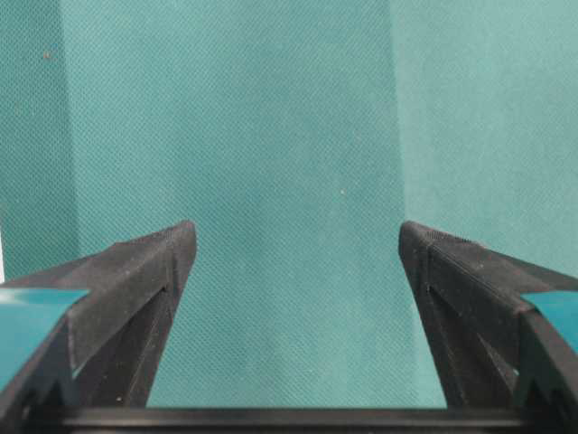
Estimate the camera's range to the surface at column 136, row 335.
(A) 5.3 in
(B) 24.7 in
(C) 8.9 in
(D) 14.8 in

A

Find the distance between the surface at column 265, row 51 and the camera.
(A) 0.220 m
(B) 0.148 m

A

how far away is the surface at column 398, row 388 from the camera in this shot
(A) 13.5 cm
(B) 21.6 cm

B

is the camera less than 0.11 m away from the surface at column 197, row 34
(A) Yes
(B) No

B

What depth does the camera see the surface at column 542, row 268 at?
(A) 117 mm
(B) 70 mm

A

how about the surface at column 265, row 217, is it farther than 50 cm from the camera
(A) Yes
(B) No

B

